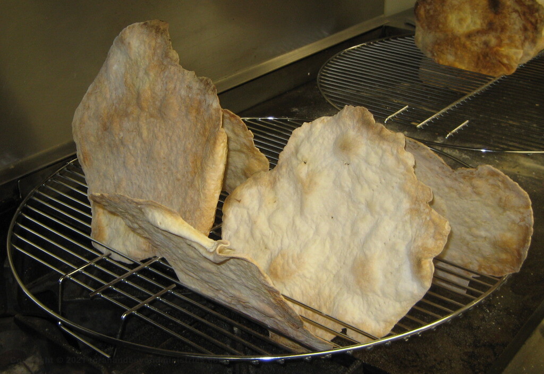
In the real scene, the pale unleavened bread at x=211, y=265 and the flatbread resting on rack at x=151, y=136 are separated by 140 mm, point to point.
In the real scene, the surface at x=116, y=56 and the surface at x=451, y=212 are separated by 260 mm, point to point.
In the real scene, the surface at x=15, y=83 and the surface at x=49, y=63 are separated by 36 mm, point to point.
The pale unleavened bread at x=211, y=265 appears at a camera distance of 472 mm.
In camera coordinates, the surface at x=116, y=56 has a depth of 595 mm.
